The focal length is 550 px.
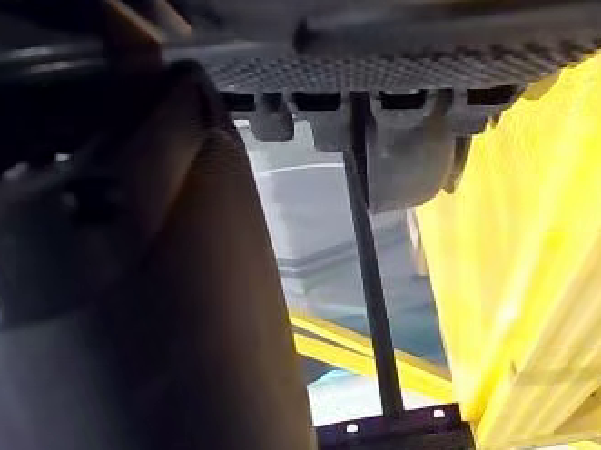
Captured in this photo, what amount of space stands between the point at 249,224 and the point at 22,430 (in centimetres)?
3.3

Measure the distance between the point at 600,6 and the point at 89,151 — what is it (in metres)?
0.06

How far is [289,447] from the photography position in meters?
0.08

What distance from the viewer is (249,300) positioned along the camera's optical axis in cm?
6.7

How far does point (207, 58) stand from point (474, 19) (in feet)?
0.10

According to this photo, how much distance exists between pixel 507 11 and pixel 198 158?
3.8cm

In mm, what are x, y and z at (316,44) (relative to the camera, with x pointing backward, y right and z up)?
(-65, 2, 22)

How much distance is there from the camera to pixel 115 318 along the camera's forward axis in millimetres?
50

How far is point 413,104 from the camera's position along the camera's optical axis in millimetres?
98

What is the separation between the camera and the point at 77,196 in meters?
0.05

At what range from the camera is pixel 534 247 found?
0.15 metres

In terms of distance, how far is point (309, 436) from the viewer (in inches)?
3.42

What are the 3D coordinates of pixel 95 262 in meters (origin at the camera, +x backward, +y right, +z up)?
(-0.049, -0.018, -0.003)

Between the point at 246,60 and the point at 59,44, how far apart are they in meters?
0.02

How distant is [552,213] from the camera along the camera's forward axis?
0.457 feet

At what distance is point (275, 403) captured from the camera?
0.07 m

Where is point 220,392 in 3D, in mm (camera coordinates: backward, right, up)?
(-62, -9, -19)

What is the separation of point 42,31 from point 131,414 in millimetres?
38
